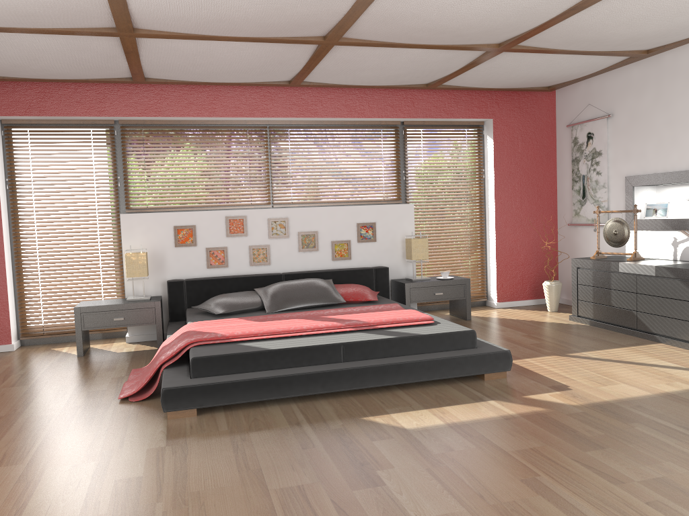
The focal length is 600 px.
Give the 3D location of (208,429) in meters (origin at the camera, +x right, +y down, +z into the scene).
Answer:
(-0.72, 0.91, 3.16)

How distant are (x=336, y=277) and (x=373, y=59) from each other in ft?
6.96

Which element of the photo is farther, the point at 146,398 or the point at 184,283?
the point at 184,283

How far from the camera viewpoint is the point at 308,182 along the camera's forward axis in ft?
20.4

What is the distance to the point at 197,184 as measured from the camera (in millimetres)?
5924

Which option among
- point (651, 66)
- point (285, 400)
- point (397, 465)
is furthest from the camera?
point (651, 66)

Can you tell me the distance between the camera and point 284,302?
5.09 metres

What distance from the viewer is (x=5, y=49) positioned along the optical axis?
410 cm

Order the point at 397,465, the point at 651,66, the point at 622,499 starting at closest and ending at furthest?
the point at 622,499 → the point at 397,465 → the point at 651,66

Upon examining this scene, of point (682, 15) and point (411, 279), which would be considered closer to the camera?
point (682, 15)

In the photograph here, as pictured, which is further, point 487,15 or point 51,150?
point 51,150

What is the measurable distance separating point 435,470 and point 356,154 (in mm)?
4307

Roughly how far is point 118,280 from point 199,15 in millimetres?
3070

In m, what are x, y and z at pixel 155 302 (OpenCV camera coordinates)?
(-1.64, 0.39, 5.19)

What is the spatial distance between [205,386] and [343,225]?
300cm

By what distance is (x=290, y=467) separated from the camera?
2.64 m

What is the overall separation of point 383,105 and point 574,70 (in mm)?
1856

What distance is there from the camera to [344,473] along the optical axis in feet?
8.38

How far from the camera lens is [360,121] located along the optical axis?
631 centimetres

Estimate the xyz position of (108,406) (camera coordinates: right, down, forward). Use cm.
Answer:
(-143, 91, 362)

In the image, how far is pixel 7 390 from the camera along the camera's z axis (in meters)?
4.09

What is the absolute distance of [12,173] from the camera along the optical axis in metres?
5.48

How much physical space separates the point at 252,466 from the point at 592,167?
16.4 feet
